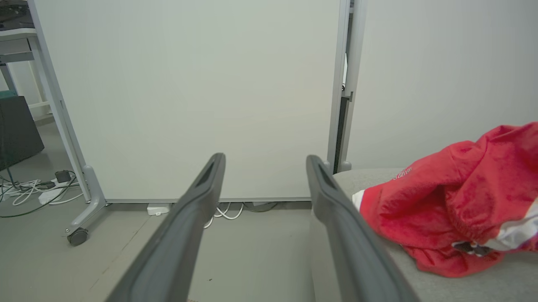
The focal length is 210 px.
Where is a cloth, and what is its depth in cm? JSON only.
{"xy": [454, 208], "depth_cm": 21.6}
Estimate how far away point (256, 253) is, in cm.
70.3
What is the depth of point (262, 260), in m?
0.68
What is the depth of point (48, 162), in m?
1.45
